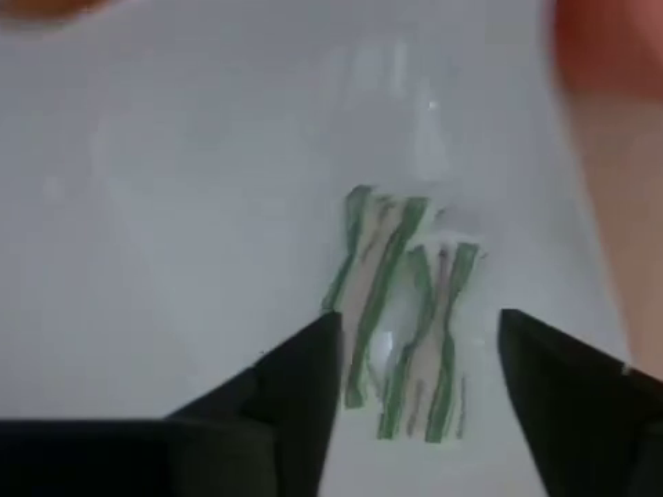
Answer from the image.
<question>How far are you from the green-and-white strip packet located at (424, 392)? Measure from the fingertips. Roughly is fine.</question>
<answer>approx 0.07 metres</answer>
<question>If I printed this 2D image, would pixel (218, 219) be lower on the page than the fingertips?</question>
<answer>no</answer>
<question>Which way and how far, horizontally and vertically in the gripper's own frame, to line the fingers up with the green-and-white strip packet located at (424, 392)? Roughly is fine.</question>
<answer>0.01 metres right, 0.05 metres down</answer>
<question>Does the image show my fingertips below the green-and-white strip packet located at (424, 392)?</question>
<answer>no</answer>
